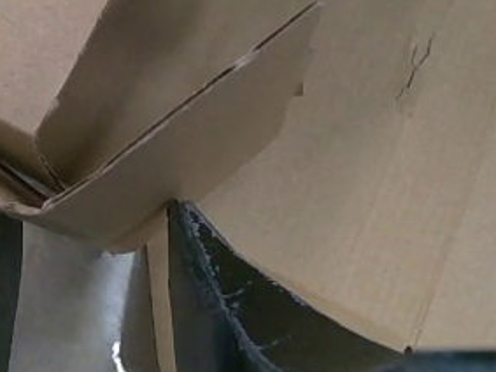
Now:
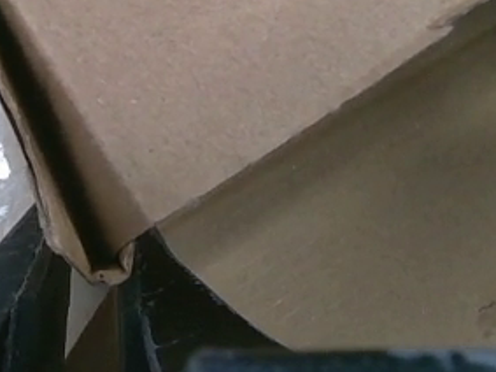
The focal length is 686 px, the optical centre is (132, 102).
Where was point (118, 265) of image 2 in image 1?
on the gripper
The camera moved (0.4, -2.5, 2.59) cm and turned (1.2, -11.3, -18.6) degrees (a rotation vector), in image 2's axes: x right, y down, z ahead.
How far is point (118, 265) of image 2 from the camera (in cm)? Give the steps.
Match in image 1: it moves with the camera, so can't triangulate
Depth by eye ≈ 10.0 cm
